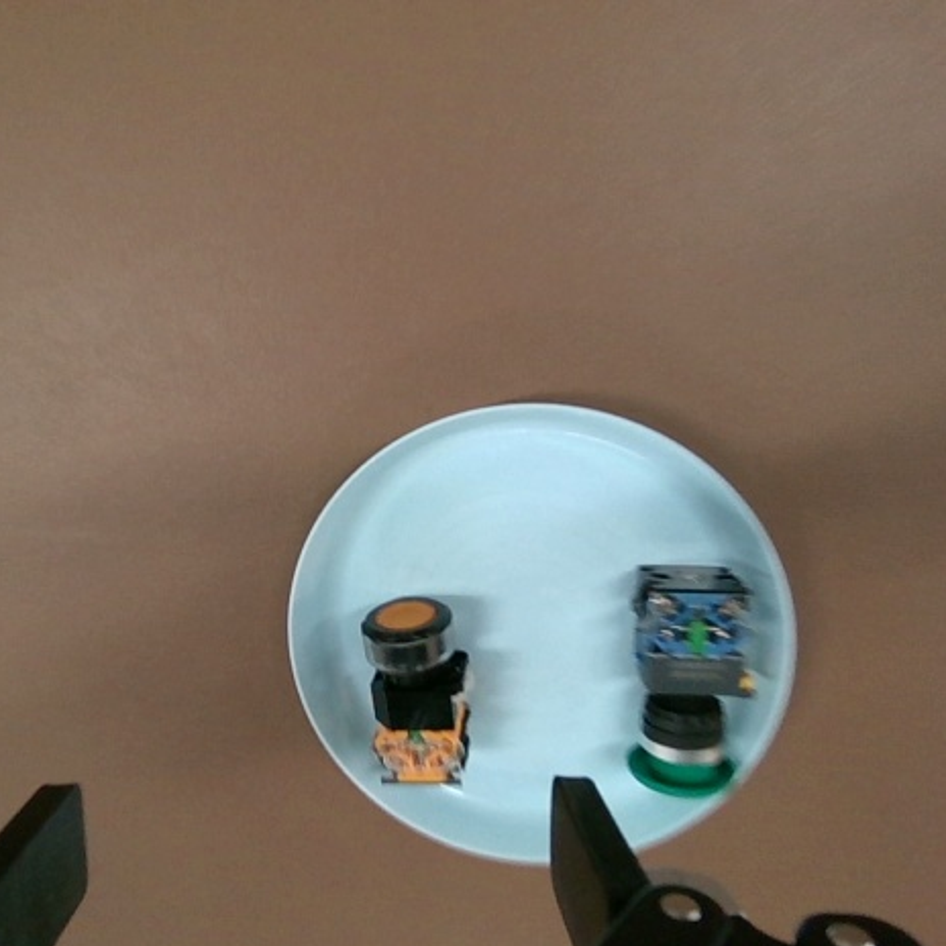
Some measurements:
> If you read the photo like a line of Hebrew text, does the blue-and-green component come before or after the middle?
before
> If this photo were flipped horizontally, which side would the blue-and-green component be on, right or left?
left
